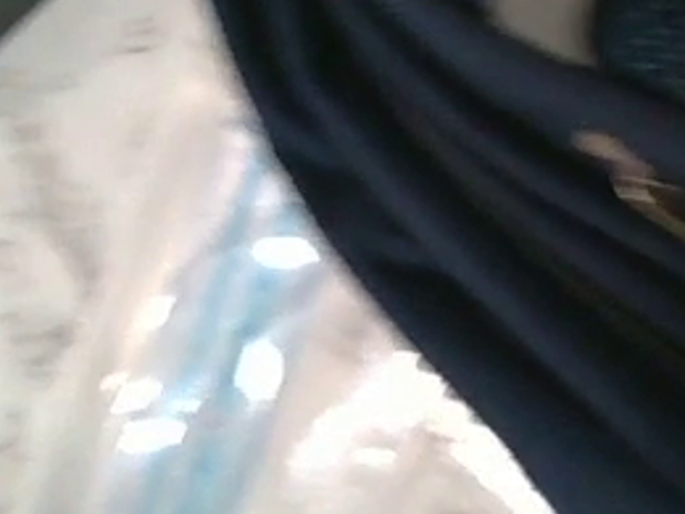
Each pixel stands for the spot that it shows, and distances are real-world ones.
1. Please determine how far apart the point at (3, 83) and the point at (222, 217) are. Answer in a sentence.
Going straight from the point at (3, 83) to the point at (222, 217) covers 3.2 inches.
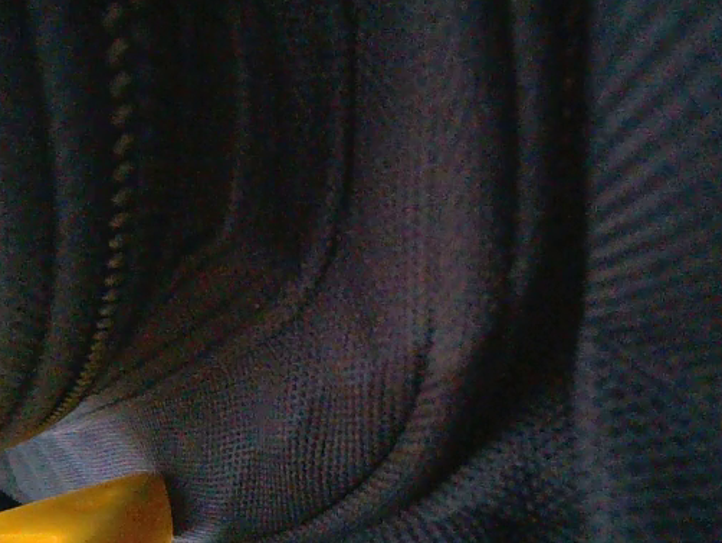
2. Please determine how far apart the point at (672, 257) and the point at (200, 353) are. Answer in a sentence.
Going straight from the point at (672, 257) to the point at (200, 353) covers 2.3 inches.
